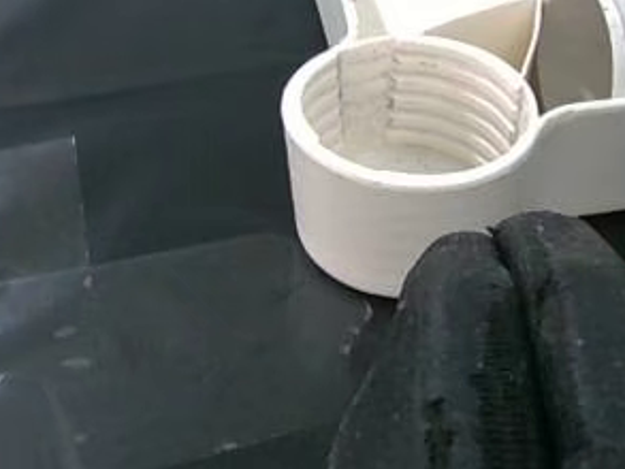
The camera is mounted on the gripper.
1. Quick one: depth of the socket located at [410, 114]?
Around 8.8 inches
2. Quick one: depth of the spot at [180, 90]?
Around 10.9 inches
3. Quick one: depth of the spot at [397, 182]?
Around 7.3 inches
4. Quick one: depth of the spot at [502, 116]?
Around 8.2 inches
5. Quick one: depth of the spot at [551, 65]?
Around 9.0 inches
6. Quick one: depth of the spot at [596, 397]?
Around 2.5 inches
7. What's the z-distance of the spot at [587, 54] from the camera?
Around 8.6 inches
